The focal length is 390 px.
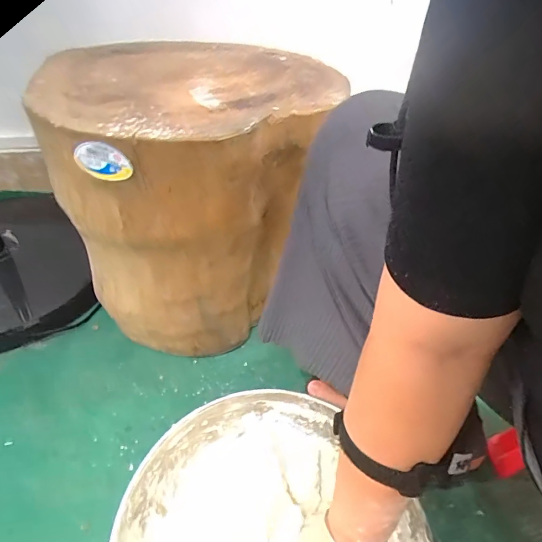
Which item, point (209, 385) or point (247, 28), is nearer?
point (209, 385)

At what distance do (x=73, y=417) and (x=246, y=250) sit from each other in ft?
1.120

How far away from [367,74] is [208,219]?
0.626 metres

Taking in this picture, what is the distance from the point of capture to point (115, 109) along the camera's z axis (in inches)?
16.79

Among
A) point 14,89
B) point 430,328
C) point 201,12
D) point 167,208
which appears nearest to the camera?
point 430,328

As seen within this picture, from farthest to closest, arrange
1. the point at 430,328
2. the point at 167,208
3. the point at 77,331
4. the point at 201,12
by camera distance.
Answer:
the point at 77,331 → the point at 201,12 → the point at 167,208 → the point at 430,328

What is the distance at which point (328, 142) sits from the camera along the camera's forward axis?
0.368 metres

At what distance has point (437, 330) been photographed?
0.230 meters

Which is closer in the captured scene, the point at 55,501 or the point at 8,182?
the point at 55,501

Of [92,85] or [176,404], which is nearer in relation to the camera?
[92,85]

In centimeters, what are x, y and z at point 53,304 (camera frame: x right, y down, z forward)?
(-52.5, 8.1, 94.4)

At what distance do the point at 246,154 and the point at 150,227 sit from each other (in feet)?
0.463

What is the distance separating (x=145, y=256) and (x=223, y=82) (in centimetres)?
24.9

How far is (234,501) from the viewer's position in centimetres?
47.5

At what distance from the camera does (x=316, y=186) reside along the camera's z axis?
0.391 m

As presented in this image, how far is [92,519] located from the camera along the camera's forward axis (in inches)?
17.91

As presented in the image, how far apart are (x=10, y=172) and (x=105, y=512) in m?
0.700

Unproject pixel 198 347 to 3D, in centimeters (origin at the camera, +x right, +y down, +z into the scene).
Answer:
(-11.3, 11.9, 61.4)

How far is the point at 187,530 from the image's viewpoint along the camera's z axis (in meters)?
0.449

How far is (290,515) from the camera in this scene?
0.468 m

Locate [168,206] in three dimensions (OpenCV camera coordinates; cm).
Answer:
(-11.4, -7.3, 43.7)

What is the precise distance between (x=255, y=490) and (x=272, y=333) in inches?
7.64

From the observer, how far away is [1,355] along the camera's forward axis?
61.2cm
